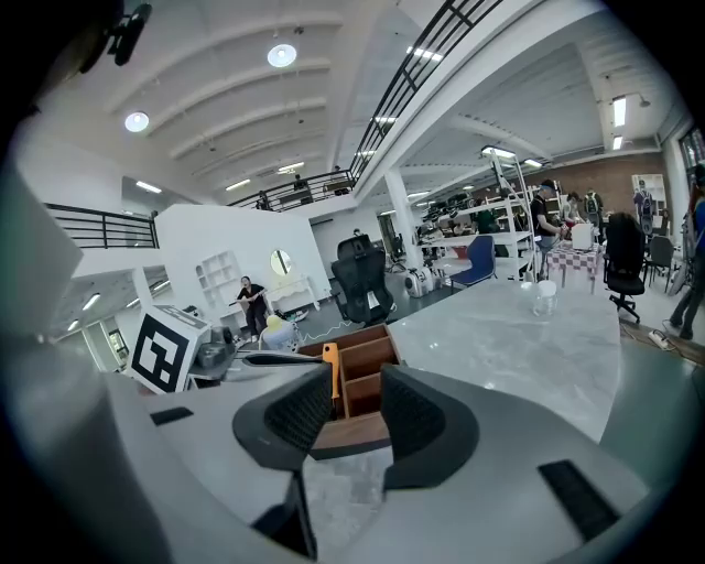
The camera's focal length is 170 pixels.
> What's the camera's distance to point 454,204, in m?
Roughly 2.05 m
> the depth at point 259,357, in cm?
Roughly 18 cm
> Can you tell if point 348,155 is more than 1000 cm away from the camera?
No
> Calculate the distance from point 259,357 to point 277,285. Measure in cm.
Roughly 381 cm
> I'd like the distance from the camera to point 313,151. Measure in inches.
Roughly 239 in
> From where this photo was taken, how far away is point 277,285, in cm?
Roughly 360 cm
